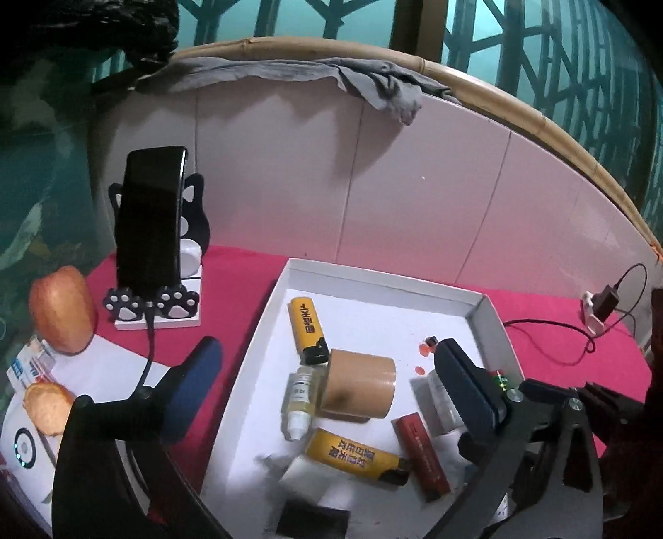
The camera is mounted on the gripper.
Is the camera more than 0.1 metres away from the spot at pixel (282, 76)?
Yes.
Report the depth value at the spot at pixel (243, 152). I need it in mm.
265
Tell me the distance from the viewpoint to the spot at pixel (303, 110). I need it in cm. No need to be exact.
24
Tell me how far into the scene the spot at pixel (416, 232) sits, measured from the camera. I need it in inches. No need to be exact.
13
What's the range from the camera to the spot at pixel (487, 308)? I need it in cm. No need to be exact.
27
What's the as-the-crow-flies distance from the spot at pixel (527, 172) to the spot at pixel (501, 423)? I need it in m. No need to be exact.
0.36
